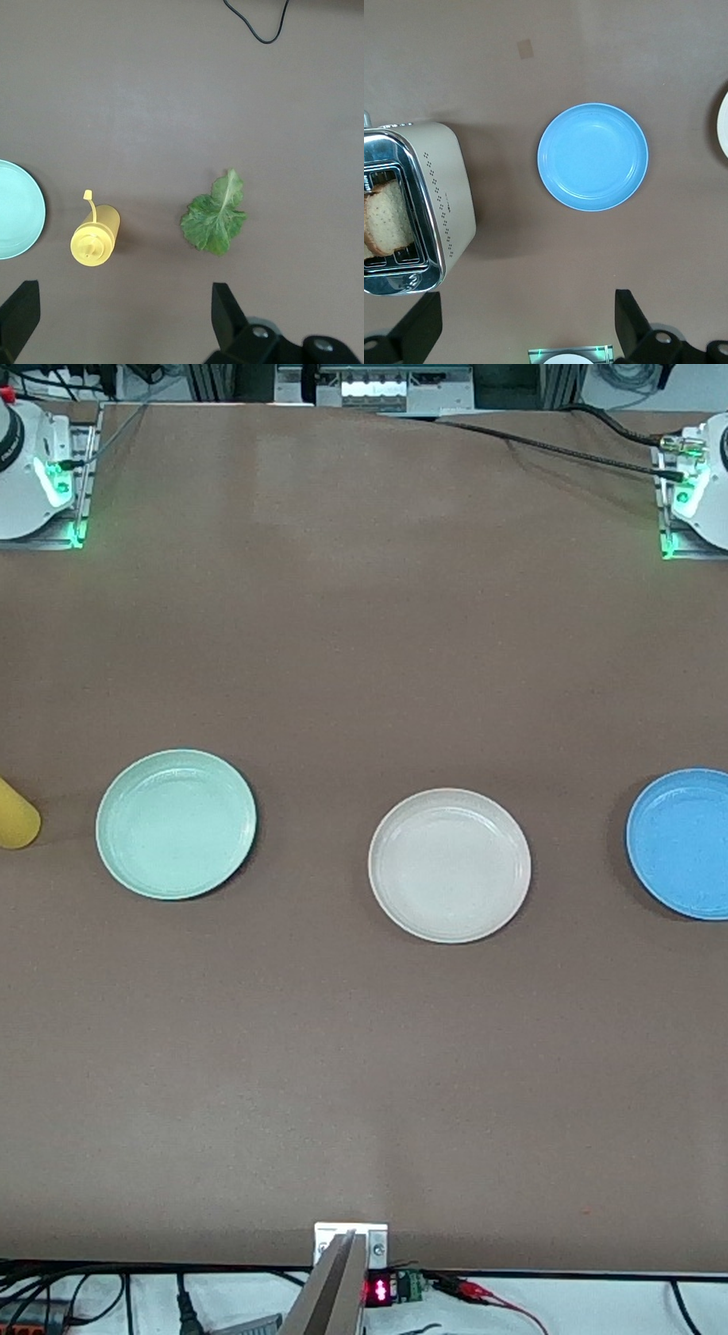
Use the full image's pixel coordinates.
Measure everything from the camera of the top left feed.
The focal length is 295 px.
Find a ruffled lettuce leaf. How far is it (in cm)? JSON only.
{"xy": [214, 216], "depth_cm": 57.2}
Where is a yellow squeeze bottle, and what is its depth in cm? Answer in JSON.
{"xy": [95, 236], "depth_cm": 41.7}
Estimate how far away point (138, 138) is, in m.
0.572
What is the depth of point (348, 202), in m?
0.584
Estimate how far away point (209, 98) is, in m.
0.564
